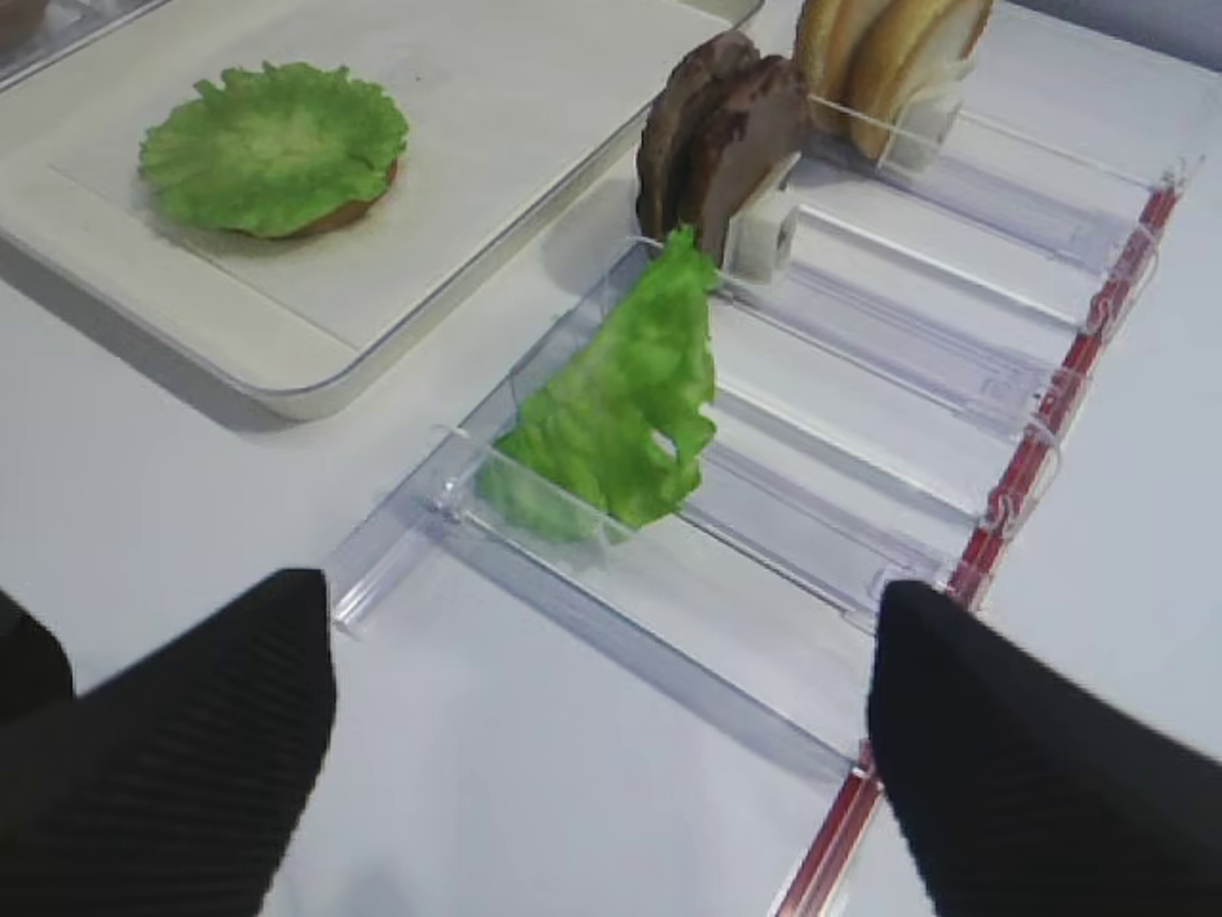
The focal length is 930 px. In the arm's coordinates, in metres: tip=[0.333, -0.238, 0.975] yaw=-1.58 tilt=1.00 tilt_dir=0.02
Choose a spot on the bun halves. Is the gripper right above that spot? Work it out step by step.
Bun halves: at (888, 48)
Spot straight below the gripper: (636, 879)
Gap right in the image ≈ 0.109 m
Gap up in the image ≈ 0.301 m
Image right, in the arm's axes = (cos(yaw), sin(yaw)) = (cos(-1.58), sin(-1.58)) = (-0.009, -1.000)
Image up, in the arm's axes = (-sin(yaw), cos(yaw)) = (1.000, -0.009)
Move = gap right × image right + gap up × image up = 0.109 × (-0.009, -1.000) + 0.301 × (1.000, -0.009) = (0.300, -0.112) m
Goal = tip + move = (0.333, -0.238) + (0.300, -0.112) = (0.633, -0.350) m
Distance to move = √(0.300² + (-0.112)²) = 0.320 m
Lined up (within 0.02 m)? 0.320 ≥ 0.02, so no
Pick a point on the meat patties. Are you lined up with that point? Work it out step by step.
Meat patties: at (722, 138)
Spot straight below the gripper: (636, 879)
Gap right in the image ≈ 0.036 m
Gap up in the image ≈ 0.226 m
Image right, in the arm's axes = (cos(yaw), sin(yaw)) = (cos(-1.58), sin(-1.58)) = (-0.009, -1.000)
Image up, in the arm's axes = (-sin(yaw), cos(yaw)) = (1.000, -0.009)
Move = gap right × image right + gap up × image up = 0.036 × (-0.009, -1.000) + 0.226 × (1.000, -0.009) = (0.226, -0.038) m
Goal = tip + move = (0.333, -0.238) + (0.226, -0.038) = (0.559, -0.276) m
Distance to move = √(0.226² + (-0.038)²) = 0.229 m
Lined up (within 0.02 m)? 0.229 ≥ 0.02, so no
